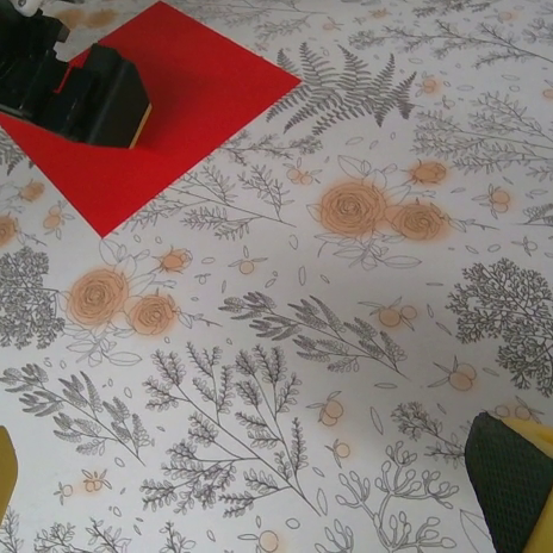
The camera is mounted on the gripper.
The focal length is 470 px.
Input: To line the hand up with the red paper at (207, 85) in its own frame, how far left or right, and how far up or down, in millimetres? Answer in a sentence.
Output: The gripper should go 24 mm to the left and 45 mm up.
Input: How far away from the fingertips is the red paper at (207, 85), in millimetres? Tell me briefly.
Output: About 343 mm.
